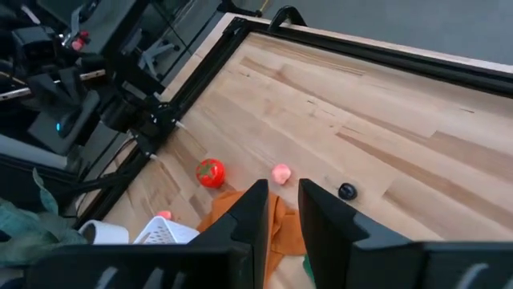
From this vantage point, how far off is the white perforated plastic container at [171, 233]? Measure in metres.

Looks like 0.382 m.

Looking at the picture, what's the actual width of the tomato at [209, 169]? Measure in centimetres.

Something like 5.4 cm.

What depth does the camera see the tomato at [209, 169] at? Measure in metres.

About 0.479 m.

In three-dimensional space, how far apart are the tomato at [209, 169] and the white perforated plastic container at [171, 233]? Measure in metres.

0.134 m or so.

